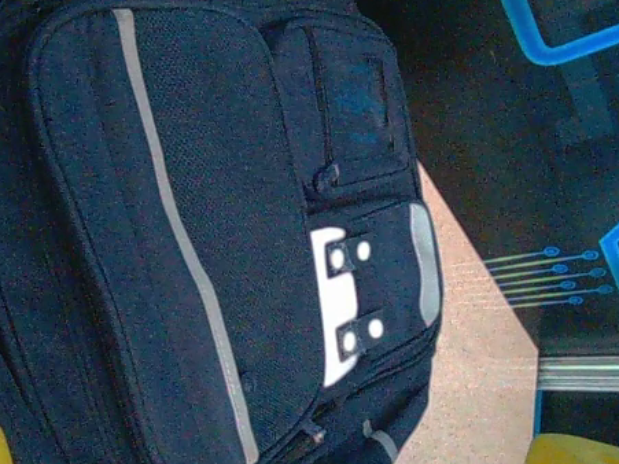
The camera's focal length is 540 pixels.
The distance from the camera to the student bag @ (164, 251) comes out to 23.3 cm.
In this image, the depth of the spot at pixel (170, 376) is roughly 22.6 cm.
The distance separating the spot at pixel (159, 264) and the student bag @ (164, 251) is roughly 0.6 cm.
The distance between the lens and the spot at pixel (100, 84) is 22.2 cm.
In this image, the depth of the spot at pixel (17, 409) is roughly 18.7 cm.
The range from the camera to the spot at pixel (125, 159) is 22.4 cm.
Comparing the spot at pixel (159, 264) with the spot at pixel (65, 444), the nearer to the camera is the spot at pixel (65, 444).
